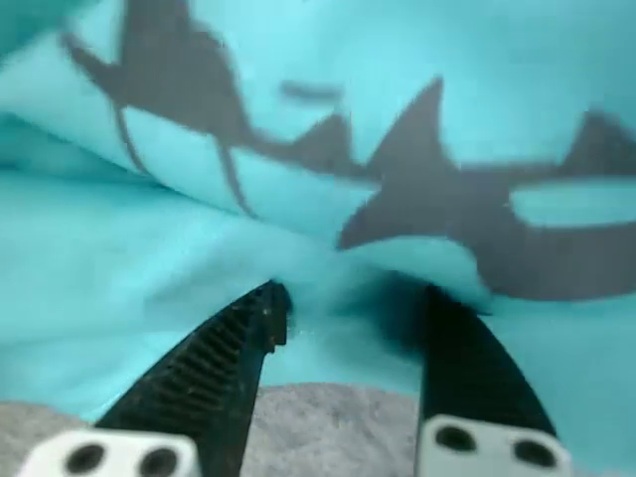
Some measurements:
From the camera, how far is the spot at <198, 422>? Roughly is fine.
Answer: 8cm
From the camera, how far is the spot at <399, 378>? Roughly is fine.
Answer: 13cm
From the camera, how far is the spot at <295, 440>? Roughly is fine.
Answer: 16cm
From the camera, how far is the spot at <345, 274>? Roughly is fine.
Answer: 12cm
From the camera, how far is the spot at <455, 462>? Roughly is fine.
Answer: 7cm
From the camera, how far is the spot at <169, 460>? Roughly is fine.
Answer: 7cm
